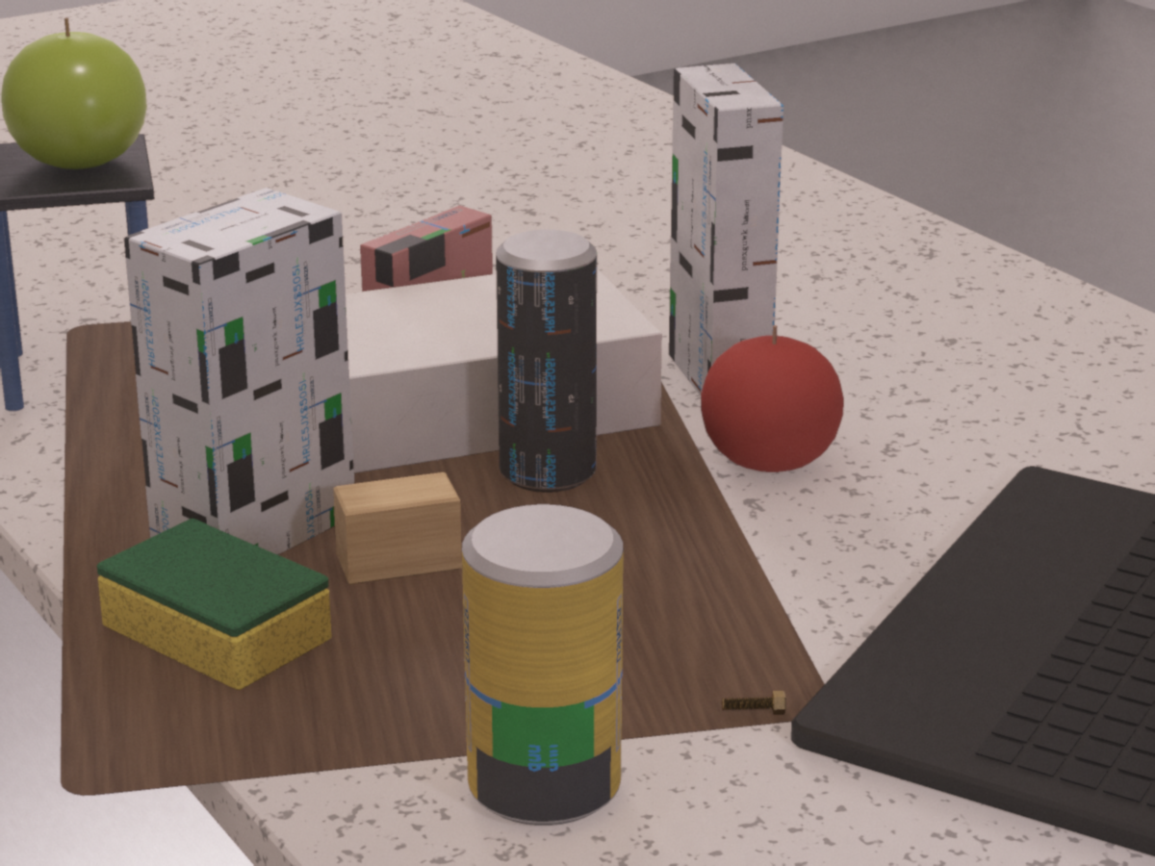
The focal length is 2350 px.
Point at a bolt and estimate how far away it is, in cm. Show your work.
Location: (757, 703)
Endpoints: (722, 702), (785, 702)
Size in pixels = 785 - 722 = 63 px
Real size: about 2.9 cm
Depth = focal length * real size / size in pixels = 2350 * 2.9 / 63 = 108.2 cm
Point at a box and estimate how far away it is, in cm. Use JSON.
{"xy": [722, 215], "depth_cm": 130.8}
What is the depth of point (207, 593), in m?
1.095
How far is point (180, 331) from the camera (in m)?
1.128
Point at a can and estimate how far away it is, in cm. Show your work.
Location: (543, 663)
Endpoints: (542, 505), (542, 825)
Size in pixels = 825 - 505 = 320 px
Real size: about 13.4 cm
Depth = focal length * real size / size in pixels = 2350 * 13.4 / 320 = 98.4 cm
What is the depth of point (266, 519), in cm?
118.6
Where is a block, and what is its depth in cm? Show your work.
Location: (397, 527)
Endpoints: (336, 536), (460, 520)
Size in pixels = sqrt((460 - 336)^2 + (536 - 520)^2) = 125 px
Real size: about 6.2 cm
Depth = focal length * real size / size in pixels = 2350 * 6.2 / 125 = 116.6 cm
